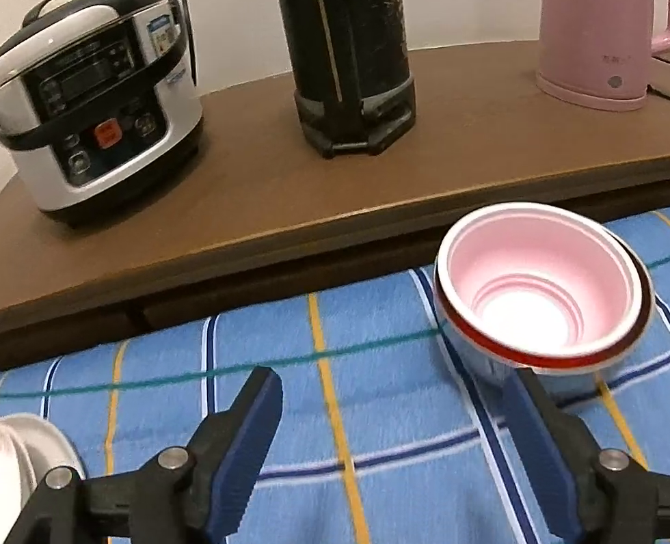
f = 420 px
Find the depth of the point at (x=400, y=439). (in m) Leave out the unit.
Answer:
0.219
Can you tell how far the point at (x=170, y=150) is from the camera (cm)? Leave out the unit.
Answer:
35.5
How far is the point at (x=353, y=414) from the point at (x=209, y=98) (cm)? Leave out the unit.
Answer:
52.1
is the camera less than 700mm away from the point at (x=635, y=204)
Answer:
yes
